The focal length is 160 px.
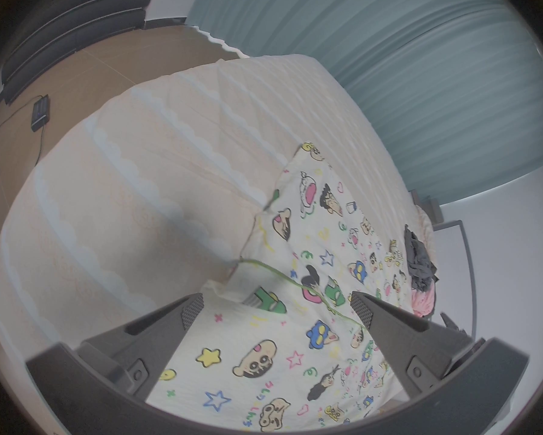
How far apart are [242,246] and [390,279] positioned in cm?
42.4

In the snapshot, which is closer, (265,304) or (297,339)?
(265,304)

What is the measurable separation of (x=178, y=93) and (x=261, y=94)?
0.505 feet

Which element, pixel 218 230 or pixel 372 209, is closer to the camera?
pixel 218 230

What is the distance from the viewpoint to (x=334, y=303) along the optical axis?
19.0 cm

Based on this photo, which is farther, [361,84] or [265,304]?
[361,84]

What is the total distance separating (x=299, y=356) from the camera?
0.143m

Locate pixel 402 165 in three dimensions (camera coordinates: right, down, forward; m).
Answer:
(1.295, -0.518, 1.220)

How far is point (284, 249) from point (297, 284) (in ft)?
0.127

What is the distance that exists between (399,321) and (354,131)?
2.117ft

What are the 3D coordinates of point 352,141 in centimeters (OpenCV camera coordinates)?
(26.1, -24.6, 44.1)

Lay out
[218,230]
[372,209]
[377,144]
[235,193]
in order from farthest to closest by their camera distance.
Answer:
1. [377,144]
2. [372,209]
3. [235,193]
4. [218,230]

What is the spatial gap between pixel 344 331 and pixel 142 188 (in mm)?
310

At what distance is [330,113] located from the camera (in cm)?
41.1

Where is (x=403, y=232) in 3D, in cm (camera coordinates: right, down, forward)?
(59.0, 6.4, 56.6)

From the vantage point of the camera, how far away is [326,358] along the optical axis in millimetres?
161

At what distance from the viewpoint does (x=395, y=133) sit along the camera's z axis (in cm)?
103.3

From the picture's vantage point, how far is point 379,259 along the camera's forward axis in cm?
33.1

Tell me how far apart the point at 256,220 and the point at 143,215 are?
0.357 ft

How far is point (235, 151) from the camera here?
18.2 cm

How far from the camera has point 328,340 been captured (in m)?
0.171

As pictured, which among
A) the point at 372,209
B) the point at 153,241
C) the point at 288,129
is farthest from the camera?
the point at 372,209

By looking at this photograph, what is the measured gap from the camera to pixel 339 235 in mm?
239
